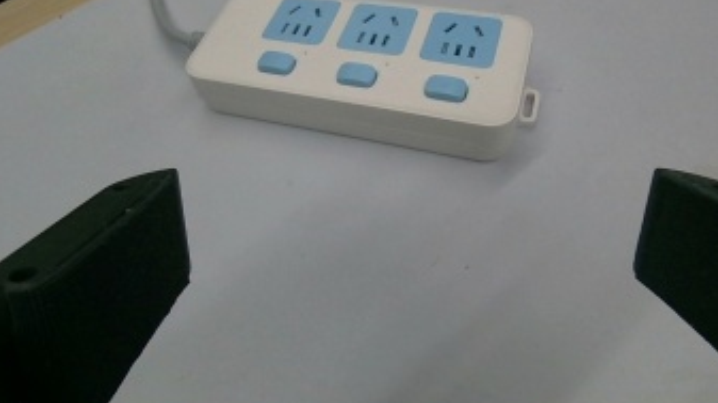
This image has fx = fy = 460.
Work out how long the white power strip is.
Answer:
Maybe 17.5 cm.
